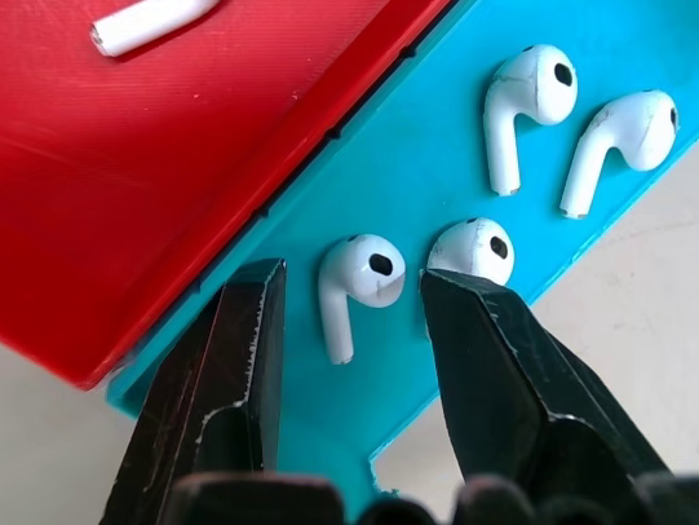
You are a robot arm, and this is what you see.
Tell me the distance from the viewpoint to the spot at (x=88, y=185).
~3.8 inches
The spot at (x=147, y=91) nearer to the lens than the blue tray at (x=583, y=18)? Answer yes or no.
yes
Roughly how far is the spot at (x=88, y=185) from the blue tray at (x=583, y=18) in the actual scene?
~4.5 inches
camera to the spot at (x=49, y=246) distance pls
~3.9 inches
